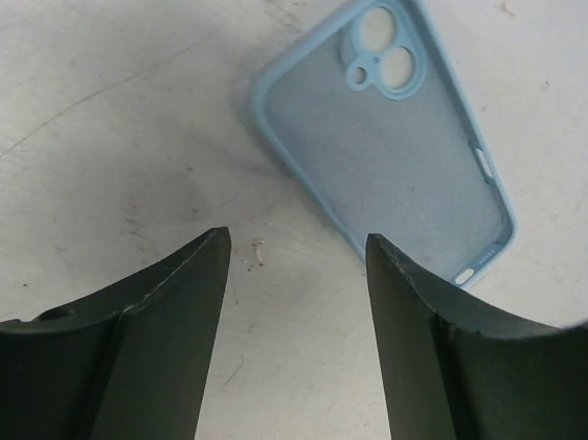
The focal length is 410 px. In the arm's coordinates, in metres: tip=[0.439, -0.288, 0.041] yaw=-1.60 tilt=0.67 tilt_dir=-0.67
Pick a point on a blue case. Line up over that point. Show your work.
Blue case: pixel (391, 158)
Spot straight below the gripper: (273, 216)
Error right in the picture ≈ 0.054 m
Error up in the picture ≈ 0.019 m
Picture right, in the arm's axes = (cos(yaw), sin(yaw)) = (cos(-1.60), sin(-1.60)) = (-0.029, -1.000)
Picture up, in the arm's axes = (-sin(yaw), cos(yaw)) = (1.000, -0.029)
Move = error right * picture right + error up * picture up = 0.054 * (-0.029, -1.000) + 0.019 * (1.000, -0.029) = (0.017, -0.055) m
Goal = tip + move = (0.439, -0.288) + (0.017, -0.055) = (0.456, -0.343) m
Length of the move = sqrt(0.017^2 + (-0.055)^2) = 0.058 m
Lined up to begin with (within 0.02 m)? 0.058 >= 0.02, so no
